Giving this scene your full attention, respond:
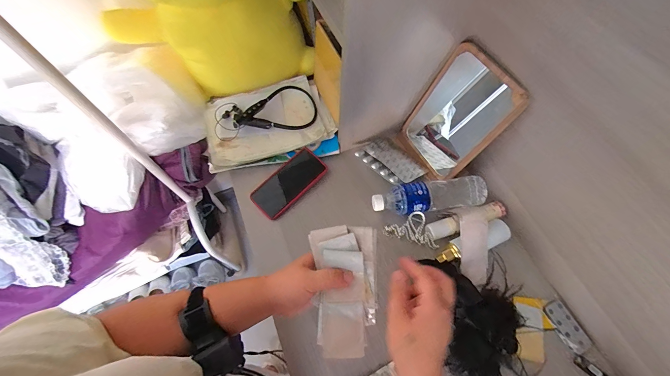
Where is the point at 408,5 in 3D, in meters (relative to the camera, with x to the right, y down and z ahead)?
(0.105, -0.260, 0.412)

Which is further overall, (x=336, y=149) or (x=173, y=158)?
(x=173, y=158)

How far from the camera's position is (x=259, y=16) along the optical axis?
1.835ft

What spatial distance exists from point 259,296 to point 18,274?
0.77 metres

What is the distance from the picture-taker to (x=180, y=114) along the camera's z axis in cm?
64.7

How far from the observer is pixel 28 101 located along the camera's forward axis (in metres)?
0.63

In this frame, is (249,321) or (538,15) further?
(538,15)

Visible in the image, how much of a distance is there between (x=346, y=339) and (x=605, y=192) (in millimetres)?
518

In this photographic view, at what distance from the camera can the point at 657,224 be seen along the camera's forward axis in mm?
465

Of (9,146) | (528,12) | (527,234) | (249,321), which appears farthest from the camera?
(9,146)

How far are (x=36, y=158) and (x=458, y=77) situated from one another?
97.0cm

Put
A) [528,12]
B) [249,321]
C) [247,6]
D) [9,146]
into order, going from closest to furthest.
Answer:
[249,321]
[528,12]
[247,6]
[9,146]

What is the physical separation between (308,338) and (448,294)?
259 millimetres

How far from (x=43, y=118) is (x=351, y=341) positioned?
821 mm

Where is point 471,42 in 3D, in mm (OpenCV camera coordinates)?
(234, -249, 493)

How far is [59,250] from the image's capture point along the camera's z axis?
0.73 meters

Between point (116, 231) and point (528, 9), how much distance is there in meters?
1.00

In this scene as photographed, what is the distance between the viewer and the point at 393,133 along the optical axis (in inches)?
26.16

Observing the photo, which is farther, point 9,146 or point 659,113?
point 9,146

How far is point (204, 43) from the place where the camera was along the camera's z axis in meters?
0.59

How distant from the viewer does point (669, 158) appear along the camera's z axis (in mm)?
448

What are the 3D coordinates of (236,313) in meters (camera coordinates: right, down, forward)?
(-0.122, 0.156, 0.358)

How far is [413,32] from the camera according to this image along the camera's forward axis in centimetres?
45.5
